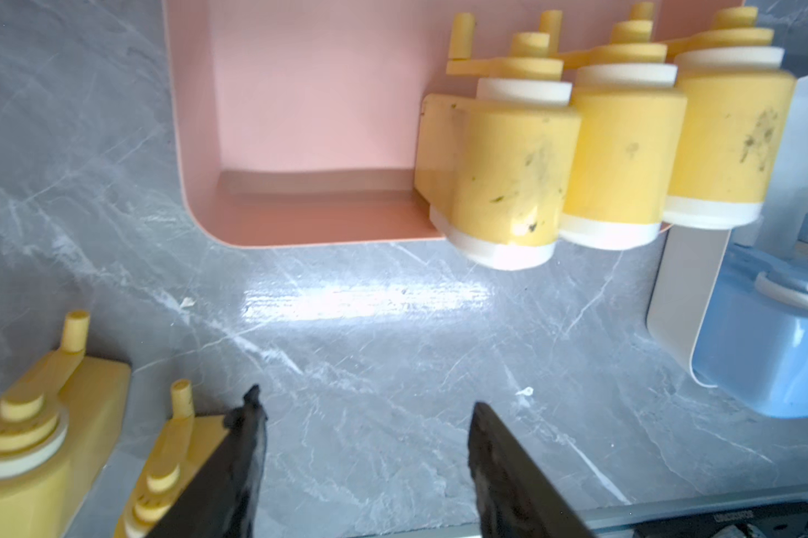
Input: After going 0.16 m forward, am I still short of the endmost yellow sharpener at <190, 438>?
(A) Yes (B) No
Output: (B)
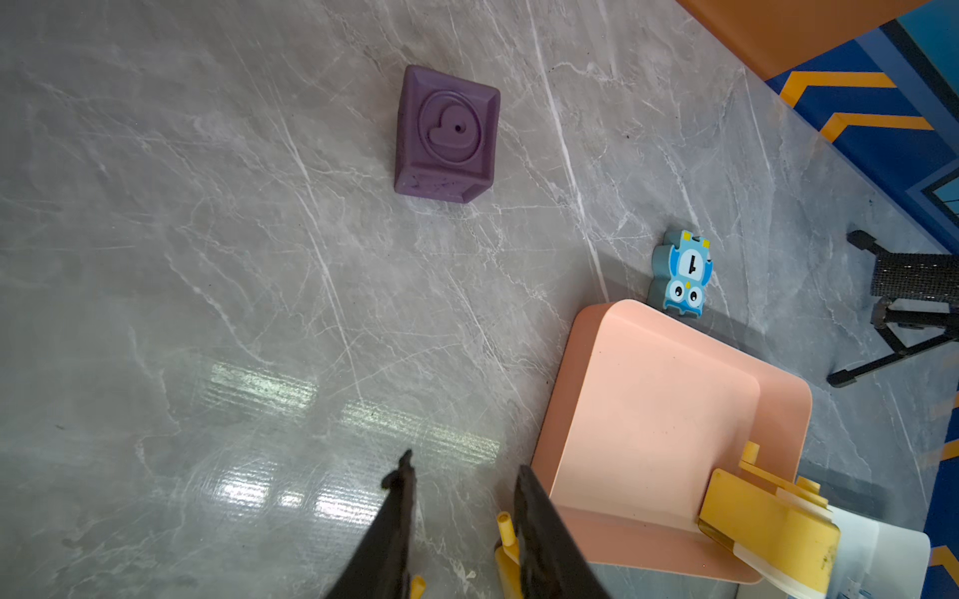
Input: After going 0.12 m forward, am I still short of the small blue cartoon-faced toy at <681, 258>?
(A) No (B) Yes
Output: (B)
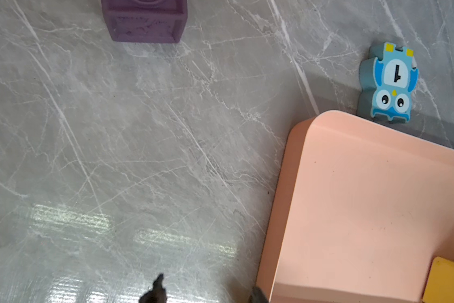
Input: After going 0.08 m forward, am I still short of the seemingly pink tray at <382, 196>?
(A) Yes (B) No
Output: (A)
